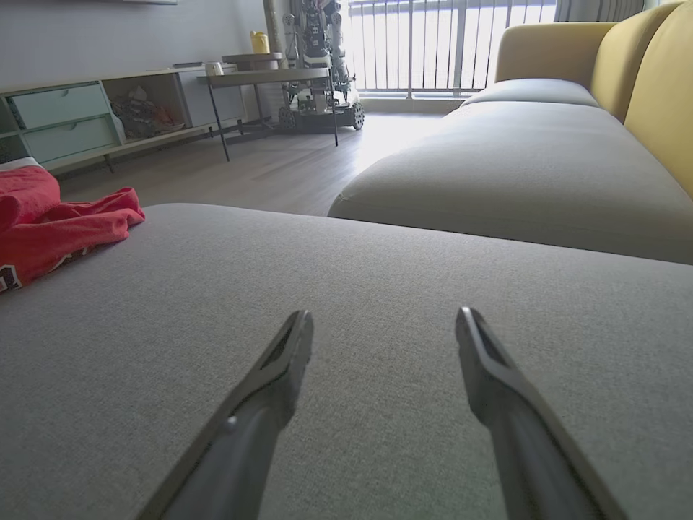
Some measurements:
> How do the surface at <518, 482> and the surface at <322, 97> compare, which is closer to the camera?
the surface at <518, 482>
> how far away is the surface at <153, 230> from the camera in this shot
0.392 metres
> Tell me how far into the scene the surface at <513, 316> sits, measured from the camera.
0.212 metres
